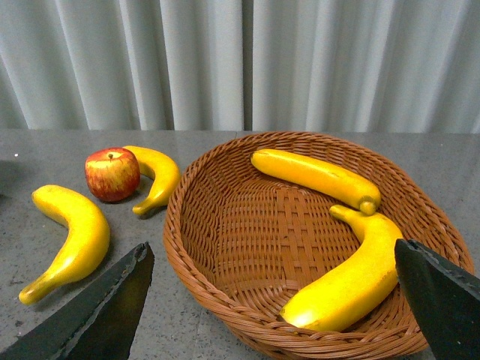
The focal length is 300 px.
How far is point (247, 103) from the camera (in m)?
0.635
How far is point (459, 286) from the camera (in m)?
0.075
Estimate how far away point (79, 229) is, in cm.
30.2
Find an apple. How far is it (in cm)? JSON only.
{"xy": [112, 168], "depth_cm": 37.8}
